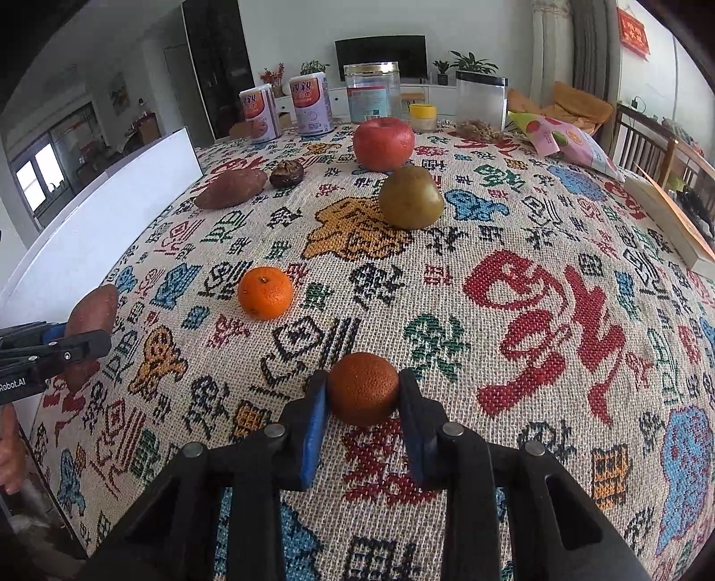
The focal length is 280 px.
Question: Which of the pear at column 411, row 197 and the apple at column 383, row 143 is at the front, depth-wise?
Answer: The pear

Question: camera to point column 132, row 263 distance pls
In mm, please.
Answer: 236mm

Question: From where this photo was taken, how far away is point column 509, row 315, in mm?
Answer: 144mm

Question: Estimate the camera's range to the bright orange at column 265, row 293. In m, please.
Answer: 0.146m

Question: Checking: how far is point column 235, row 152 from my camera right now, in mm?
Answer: 432mm

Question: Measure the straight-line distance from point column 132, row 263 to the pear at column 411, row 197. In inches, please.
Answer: 12.2in

